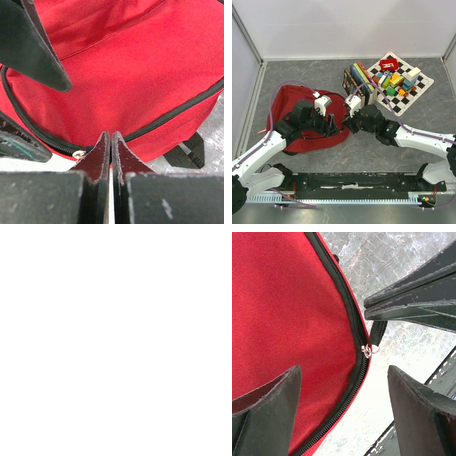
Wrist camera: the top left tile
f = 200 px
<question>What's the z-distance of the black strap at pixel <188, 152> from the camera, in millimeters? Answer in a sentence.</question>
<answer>The distance between the lens and the black strap at pixel <188, 152> is 267 mm.</answer>
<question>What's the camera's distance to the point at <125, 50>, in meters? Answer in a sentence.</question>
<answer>Looking through the camera, the point at <125, 50> is about 0.258 m away.</answer>
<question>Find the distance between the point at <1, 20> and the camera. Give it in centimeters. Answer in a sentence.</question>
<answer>The point at <1, 20> appears at a camera distance of 13.3 cm.</answer>
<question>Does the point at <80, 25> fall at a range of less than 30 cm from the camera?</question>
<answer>yes</answer>
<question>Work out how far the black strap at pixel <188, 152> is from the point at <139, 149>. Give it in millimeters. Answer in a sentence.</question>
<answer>The estimated distance from the point at <139, 149> to the black strap at pixel <188, 152> is 109 mm.</answer>
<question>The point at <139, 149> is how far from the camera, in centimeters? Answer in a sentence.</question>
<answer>Looking through the camera, the point at <139, 149> is about 18.9 cm away.</answer>
